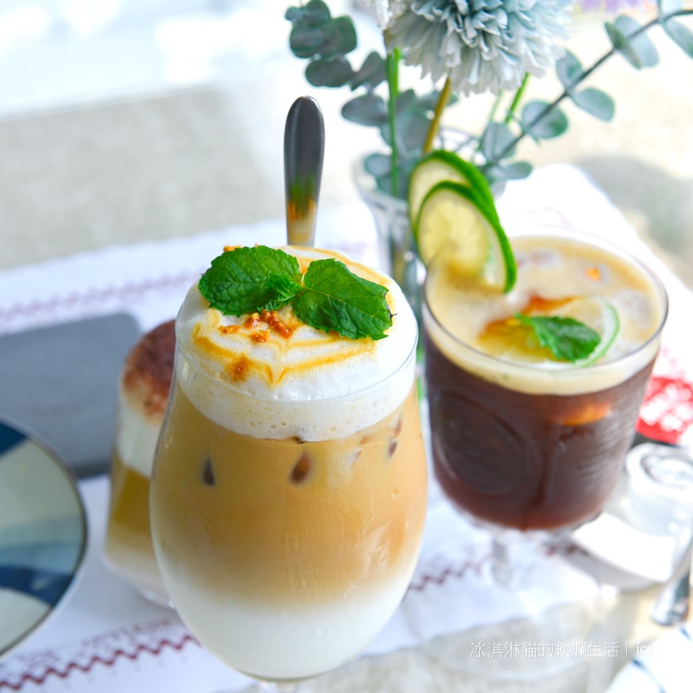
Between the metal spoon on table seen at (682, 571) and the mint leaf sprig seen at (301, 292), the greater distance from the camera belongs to the metal spoon on table.
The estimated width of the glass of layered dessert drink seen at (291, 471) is 8.3 cm.
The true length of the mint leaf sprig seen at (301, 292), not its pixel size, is 5.8 cm.
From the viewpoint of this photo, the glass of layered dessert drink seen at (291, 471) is 52.6 cm away.
